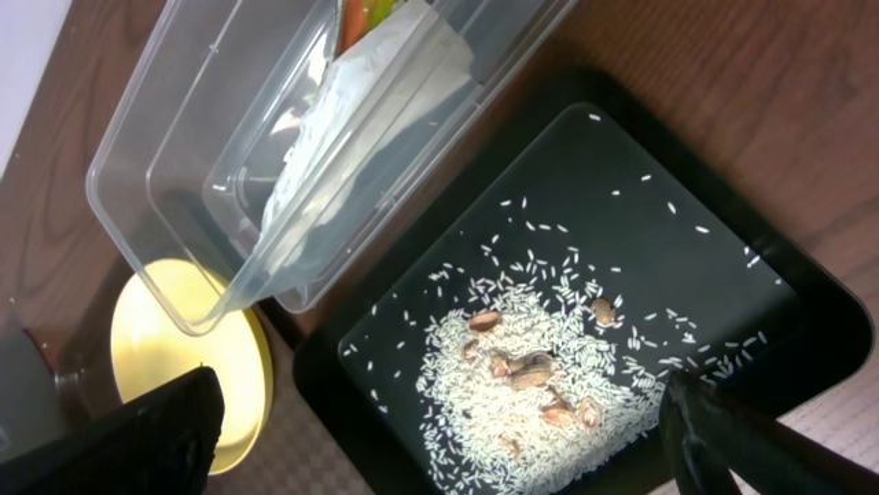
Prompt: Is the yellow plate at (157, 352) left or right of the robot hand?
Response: Should be left.

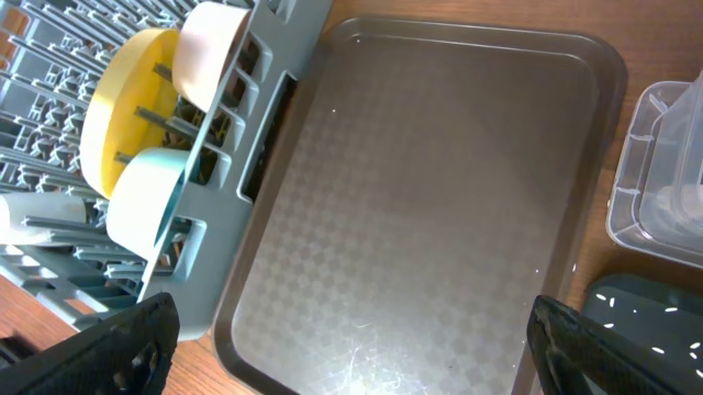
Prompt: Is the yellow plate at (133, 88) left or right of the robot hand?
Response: Should be left.

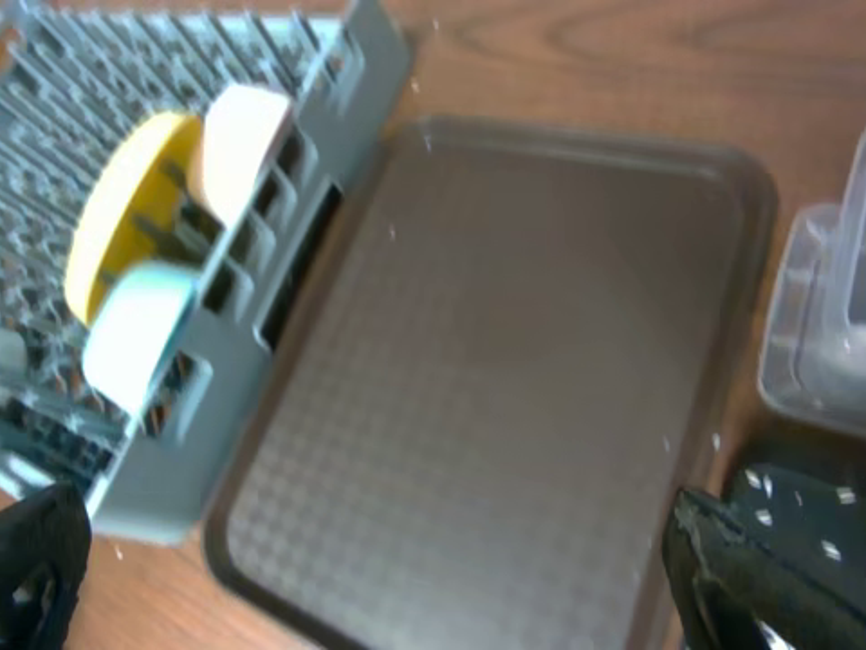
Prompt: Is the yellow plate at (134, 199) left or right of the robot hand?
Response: Should be left.

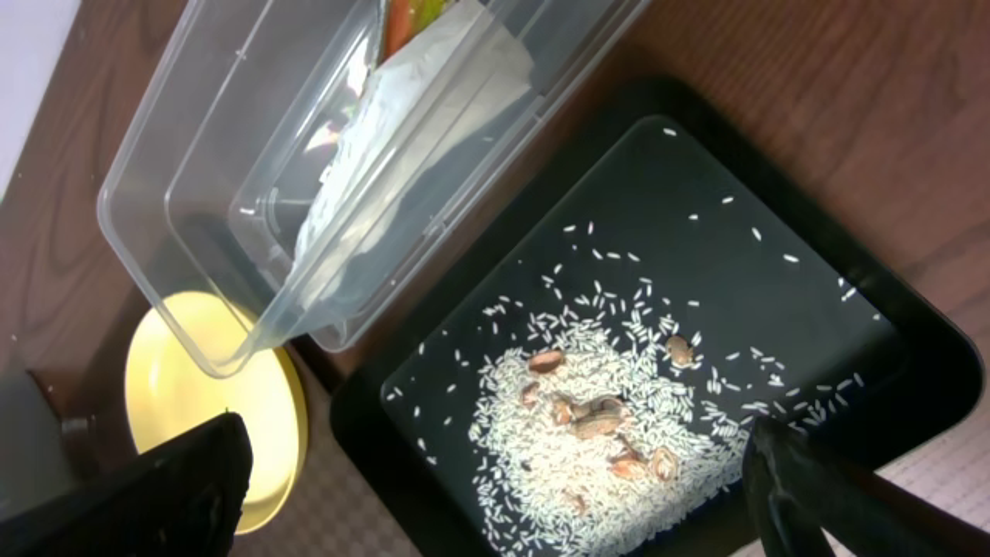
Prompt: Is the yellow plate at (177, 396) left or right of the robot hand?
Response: Should be left.

